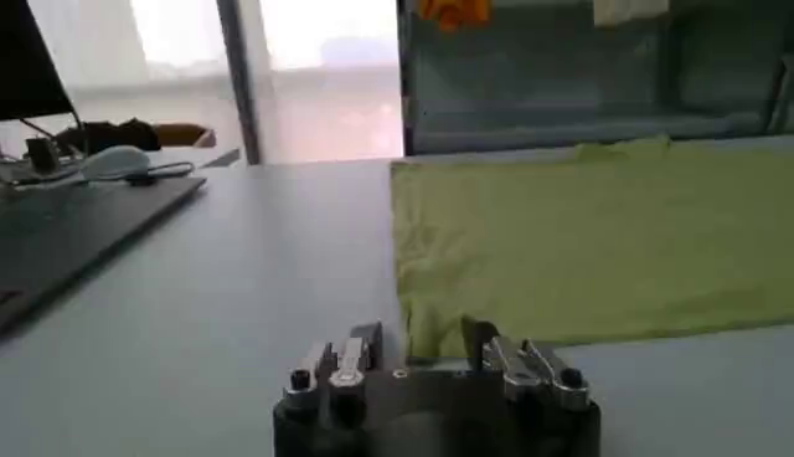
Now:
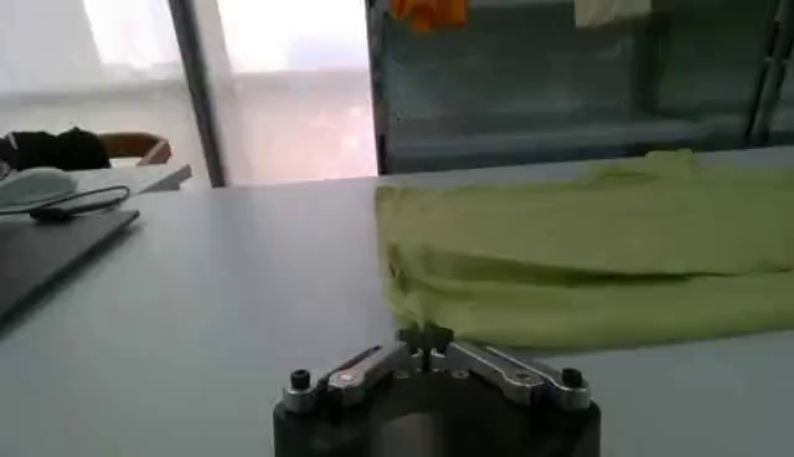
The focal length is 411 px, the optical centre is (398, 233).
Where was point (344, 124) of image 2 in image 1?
[374, 118]
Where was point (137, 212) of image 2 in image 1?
[204, 179]
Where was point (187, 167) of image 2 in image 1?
[236, 149]
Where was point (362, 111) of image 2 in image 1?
[392, 108]
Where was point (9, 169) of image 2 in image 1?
[80, 153]
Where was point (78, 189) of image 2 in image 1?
[150, 164]
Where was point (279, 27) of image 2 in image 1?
[316, 27]
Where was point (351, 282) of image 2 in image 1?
[373, 225]
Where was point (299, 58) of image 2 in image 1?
[334, 56]
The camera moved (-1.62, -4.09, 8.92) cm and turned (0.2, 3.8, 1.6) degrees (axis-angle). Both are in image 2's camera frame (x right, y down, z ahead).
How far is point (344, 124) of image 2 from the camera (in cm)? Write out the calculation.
In image 1: (374, 118)
Lens distortion: small
Corrected for the turn = (374, 118) rotated by (-0.2, -3.8, -1.6) degrees = (343, 120)
Shift in y = 120 - 124 = -4 px, too small to triangulate
Estimated depth ≈ 163.1 cm
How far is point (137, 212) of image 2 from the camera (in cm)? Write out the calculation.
In image 1: (204, 179)
Lens distortion: small
Corrected for the turn = (204, 179) rotated by (-0.2, -3.8, -1.6) degrees = (168, 185)
Shift in x = 168 - 137 = 31 px
Pixels from centre = 168 - 398 = -230 px
Depth = (focal length × move right - pixels from centre × move ahead) / shift = (411 × (-1.62) - (-230) × 8.92) / 31 = (-665.82 - (-2051.6)) / 31 = 1385.78 / 31 = 44.7 cm
